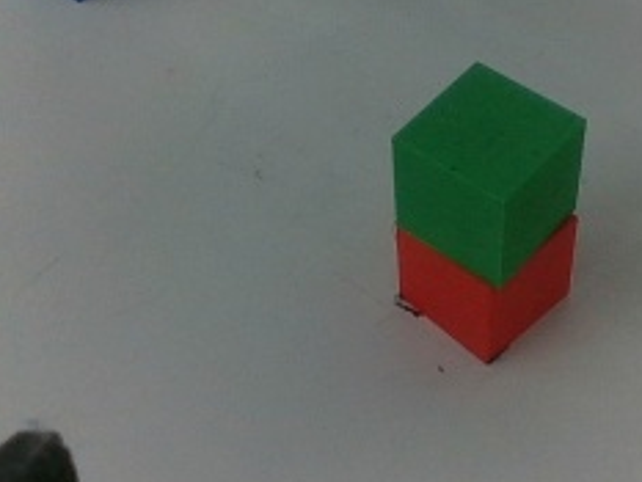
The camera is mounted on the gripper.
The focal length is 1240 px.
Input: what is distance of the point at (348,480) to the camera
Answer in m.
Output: 0.466 m
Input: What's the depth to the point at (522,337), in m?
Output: 0.496 m
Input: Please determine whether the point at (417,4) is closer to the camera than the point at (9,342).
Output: No
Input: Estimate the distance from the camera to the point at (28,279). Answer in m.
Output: 0.535 m
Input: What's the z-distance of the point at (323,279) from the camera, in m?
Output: 0.521 m
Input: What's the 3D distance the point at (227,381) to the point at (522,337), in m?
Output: 0.118 m
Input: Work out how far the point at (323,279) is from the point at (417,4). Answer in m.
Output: 0.171 m
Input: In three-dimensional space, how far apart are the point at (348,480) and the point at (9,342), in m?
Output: 0.153 m
